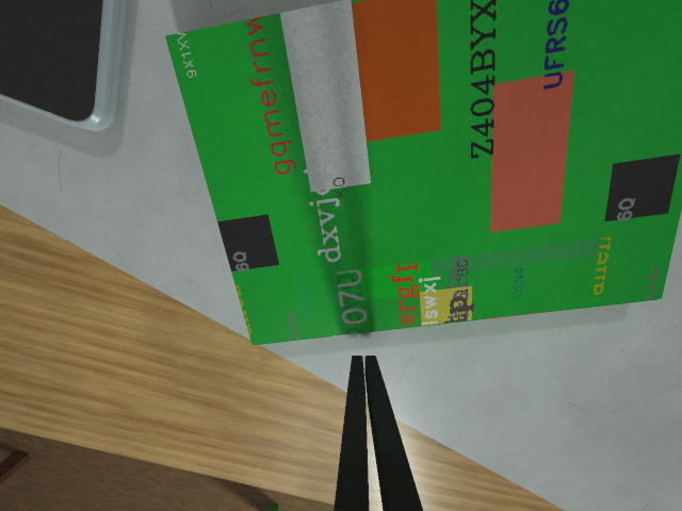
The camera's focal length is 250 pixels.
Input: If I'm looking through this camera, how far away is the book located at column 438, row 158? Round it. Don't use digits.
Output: three inches
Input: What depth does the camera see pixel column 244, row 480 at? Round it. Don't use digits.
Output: six inches
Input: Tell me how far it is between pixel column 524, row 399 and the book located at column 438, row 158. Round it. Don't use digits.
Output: five inches
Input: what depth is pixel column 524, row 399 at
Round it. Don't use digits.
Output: five inches
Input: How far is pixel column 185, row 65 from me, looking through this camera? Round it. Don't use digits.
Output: three inches
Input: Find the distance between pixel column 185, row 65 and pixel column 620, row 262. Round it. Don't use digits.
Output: seven inches
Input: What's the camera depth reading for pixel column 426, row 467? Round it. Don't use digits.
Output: six inches
